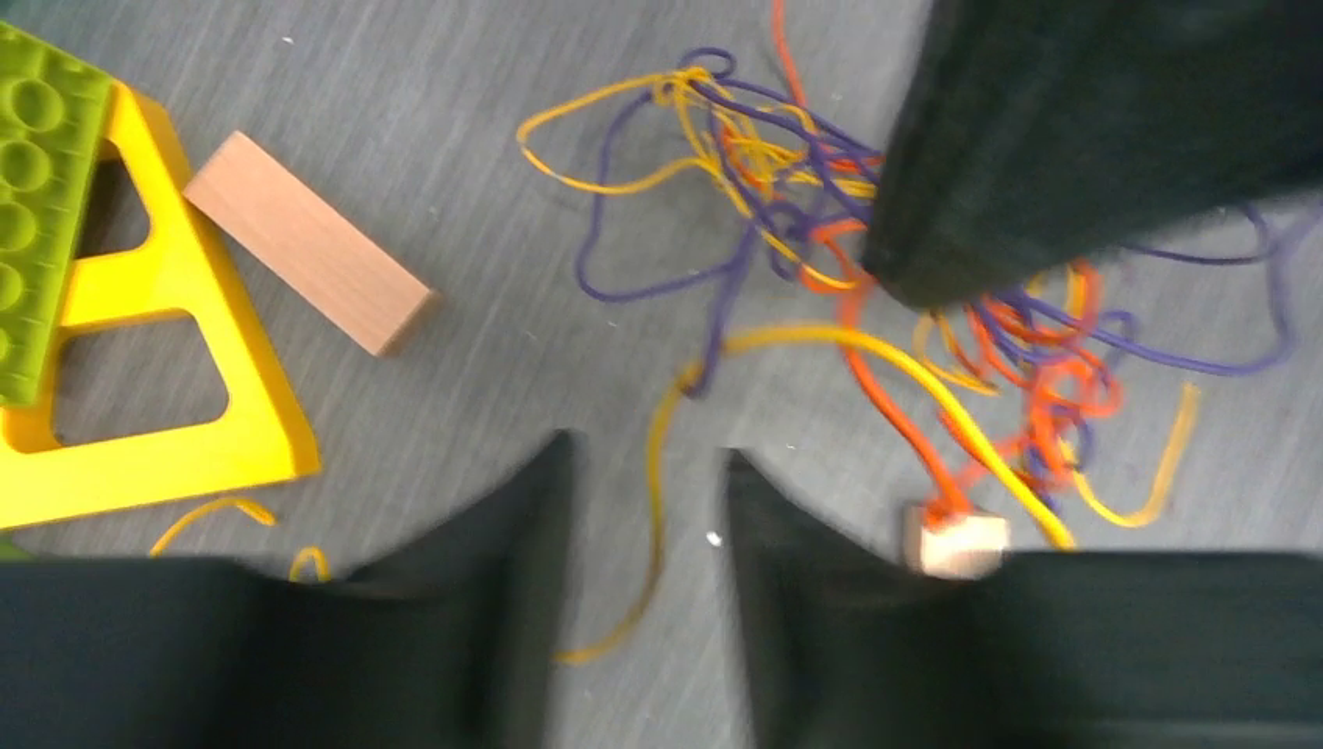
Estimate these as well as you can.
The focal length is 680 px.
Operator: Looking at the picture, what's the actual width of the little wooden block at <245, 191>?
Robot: 2.5 cm
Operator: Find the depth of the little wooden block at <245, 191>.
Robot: 19.5 cm
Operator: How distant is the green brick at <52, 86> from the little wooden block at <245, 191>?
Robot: 4.9 cm
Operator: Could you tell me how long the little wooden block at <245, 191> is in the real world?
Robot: 7.6 cm
